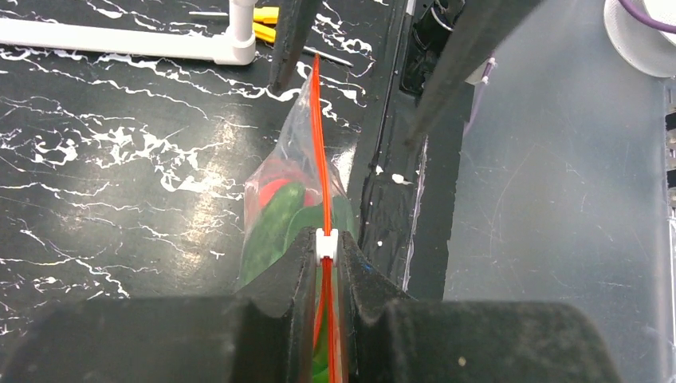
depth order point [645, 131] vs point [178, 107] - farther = point [645, 131]
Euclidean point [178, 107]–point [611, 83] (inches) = 28
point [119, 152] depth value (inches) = 15
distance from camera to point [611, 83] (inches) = 23
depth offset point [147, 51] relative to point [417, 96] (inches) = -4
